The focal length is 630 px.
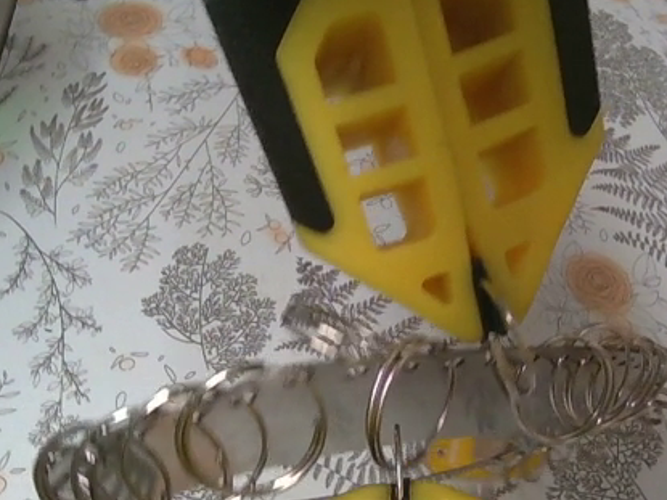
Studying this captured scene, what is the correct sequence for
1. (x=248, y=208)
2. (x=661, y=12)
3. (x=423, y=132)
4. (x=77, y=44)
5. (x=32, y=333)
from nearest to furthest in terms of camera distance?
(x=423, y=132) → (x=32, y=333) → (x=248, y=208) → (x=77, y=44) → (x=661, y=12)

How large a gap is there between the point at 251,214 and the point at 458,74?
251 millimetres

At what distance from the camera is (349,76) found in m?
0.097

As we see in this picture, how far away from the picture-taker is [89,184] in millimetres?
333

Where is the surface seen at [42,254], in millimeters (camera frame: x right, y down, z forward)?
(-134, 3, 304)

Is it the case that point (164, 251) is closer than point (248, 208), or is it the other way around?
point (164, 251)

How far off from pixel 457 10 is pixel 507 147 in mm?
22

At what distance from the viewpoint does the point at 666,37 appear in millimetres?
497

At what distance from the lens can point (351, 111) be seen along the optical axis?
0.087 m

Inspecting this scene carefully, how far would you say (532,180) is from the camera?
0.099 metres

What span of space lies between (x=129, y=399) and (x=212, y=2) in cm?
21.8

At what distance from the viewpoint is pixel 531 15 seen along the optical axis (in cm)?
8.7

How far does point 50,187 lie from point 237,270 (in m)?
0.105

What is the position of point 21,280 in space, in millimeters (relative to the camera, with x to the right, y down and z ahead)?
(-140, 14, 294)

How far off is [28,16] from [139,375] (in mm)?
260

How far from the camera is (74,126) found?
0.356m

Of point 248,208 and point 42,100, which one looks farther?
point 42,100

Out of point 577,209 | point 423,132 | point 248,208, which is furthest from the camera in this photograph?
point 577,209

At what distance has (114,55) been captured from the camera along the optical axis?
0.395 meters

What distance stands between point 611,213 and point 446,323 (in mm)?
305

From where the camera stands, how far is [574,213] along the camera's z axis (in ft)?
1.188

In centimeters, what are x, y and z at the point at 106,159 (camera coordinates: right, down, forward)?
(-11.8, -4.7, 34.4)

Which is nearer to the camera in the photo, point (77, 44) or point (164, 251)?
point (164, 251)
